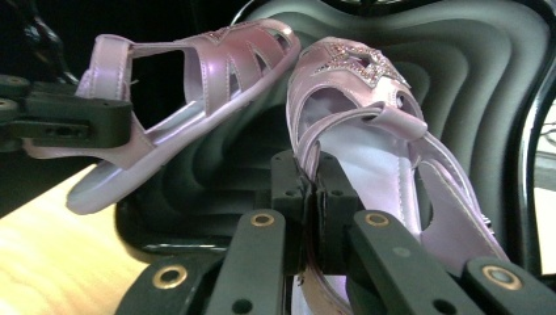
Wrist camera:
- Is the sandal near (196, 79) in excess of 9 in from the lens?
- No.
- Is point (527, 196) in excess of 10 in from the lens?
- No.
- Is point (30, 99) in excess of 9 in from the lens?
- No.
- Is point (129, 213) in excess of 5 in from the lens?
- Yes.
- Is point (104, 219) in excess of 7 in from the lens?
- Yes.
